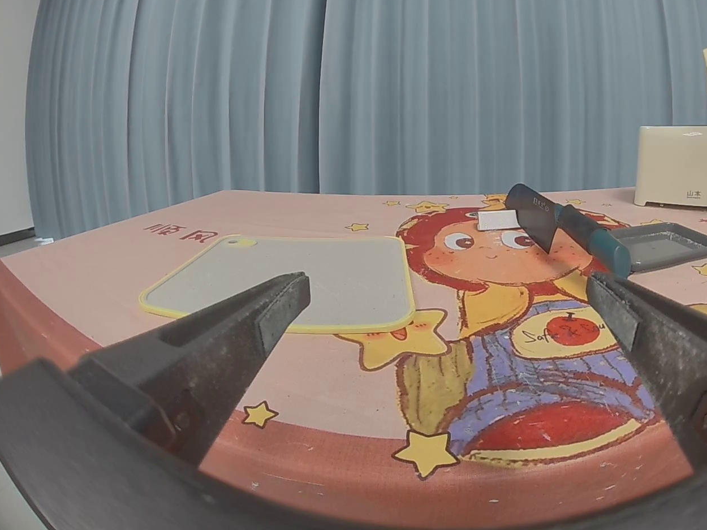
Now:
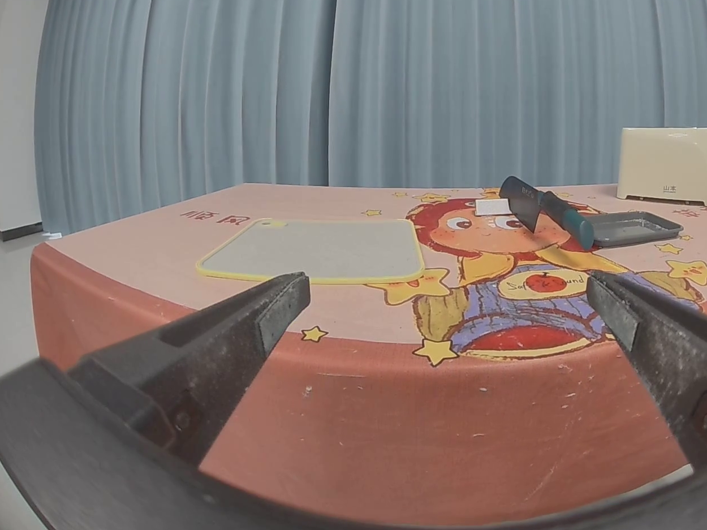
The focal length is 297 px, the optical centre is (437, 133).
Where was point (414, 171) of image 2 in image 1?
[410, 174]
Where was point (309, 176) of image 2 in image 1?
[299, 180]
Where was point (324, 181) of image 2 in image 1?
[315, 185]
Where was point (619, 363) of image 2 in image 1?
[674, 444]
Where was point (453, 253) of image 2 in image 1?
[452, 284]
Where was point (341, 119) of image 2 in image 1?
[332, 119]
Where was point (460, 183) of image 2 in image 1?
[459, 188]
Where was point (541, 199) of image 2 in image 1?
[559, 215]
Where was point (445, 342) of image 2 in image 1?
[440, 436]
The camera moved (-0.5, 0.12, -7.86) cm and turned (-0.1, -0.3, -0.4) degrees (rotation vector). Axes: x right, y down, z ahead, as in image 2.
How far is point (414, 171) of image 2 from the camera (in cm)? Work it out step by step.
Same point in image 1: (410, 174)
Lens distortion: small
With the camera's turn undone = (410, 174) rotated by (0.1, 0.3, 0.4) degrees = (411, 173)
Shift in x = 411 − 414 = -3 px, too small to triangulate
Depth by eye ≈ 127.4 cm
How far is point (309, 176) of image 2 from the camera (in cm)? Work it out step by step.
Same point in image 1: (299, 180)
Lens distortion: too large to triangulate
Depth by eye ≈ 120.5 cm
